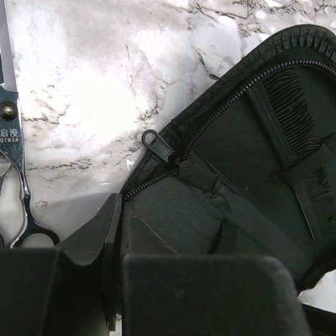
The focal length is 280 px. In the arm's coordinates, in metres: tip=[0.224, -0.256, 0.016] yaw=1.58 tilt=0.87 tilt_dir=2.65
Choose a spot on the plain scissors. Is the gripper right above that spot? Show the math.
Plain scissors: at (8, 133)
Spot straight below the gripper: (116, 203)
Gap right in the picture ≈ -0.054 m
Gap up in the picture ≈ 0.038 m
Picture right, in the arm's axes = (cos(yaw), sin(yaw)) = (cos(1.58), sin(1.58)) = (-0.009, 1.000)
Picture up, in the arm's axes = (-sin(yaw), cos(yaw)) = (-1.000, -0.009)
Move = gap right × picture right + gap up × picture up = -0.054 × (-0.009, 1.000) + 0.038 × (-1.000, -0.009) = (-0.038, -0.054) m
Target = tip + move = (0.224, -0.256) + (-0.038, -0.054) = (0.186, -0.310) m
Length of the move = √((-0.038)² + (-0.054)²) = 0.066 m
Lined up (within 0.02 m)? 0.066 ≥ 0.02, so no
